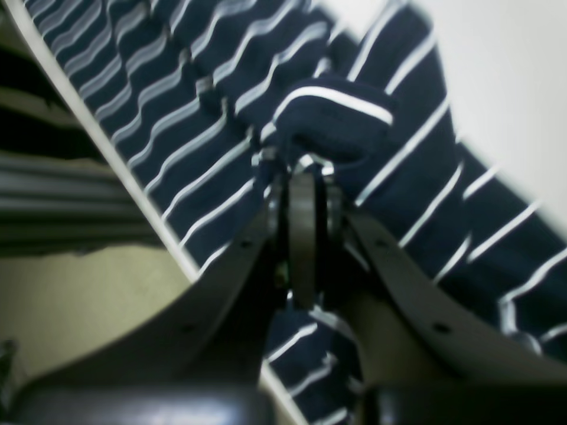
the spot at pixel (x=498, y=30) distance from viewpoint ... 19.1 centimetres
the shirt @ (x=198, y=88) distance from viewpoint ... 24.8 centimetres
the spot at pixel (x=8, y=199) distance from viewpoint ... 27.8 centimetres
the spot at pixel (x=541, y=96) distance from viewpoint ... 18.2 centimetres
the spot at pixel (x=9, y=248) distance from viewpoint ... 29.4 centimetres
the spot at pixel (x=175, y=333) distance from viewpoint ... 5.8 centimetres
